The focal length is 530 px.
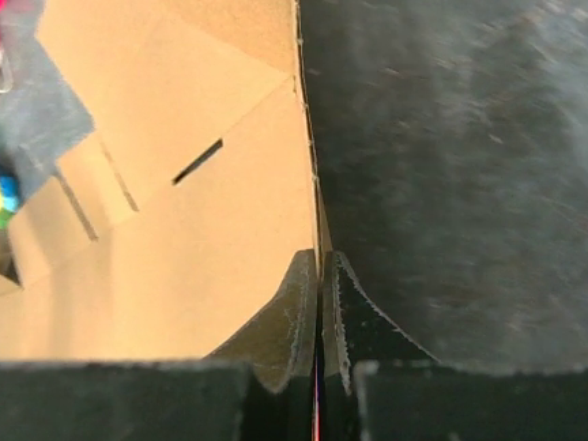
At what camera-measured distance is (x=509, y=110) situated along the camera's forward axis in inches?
6.34

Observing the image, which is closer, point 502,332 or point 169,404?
point 169,404

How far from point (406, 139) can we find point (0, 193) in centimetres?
40.2

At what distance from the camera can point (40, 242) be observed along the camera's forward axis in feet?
1.410

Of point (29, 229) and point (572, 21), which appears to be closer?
point (572, 21)

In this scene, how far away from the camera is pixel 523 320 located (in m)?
0.172

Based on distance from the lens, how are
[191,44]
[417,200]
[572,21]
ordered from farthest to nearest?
1. [191,44]
2. [417,200]
3. [572,21]

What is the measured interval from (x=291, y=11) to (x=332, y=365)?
13.4 cm

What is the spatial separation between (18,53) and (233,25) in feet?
0.975

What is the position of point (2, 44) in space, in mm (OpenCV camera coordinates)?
(-239, -145, 442)

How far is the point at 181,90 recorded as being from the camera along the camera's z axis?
24.5cm

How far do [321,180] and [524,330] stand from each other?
0.319ft

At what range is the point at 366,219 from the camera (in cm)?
21.0

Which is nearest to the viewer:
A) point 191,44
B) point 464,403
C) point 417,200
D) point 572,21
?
point 464,403

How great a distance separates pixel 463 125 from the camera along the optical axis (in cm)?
17.3

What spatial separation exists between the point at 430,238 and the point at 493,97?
2.17 inches

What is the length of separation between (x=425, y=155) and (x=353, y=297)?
0.094m

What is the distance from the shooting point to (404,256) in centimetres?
20.1

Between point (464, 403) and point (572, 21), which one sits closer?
point (464, 403)

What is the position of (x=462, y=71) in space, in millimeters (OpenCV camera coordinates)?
(55, -49, 169)

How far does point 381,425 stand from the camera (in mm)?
32

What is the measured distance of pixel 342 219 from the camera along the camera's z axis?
0.219 m

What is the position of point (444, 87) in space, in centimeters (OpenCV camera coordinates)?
(5.1, -4.5, 17.5)
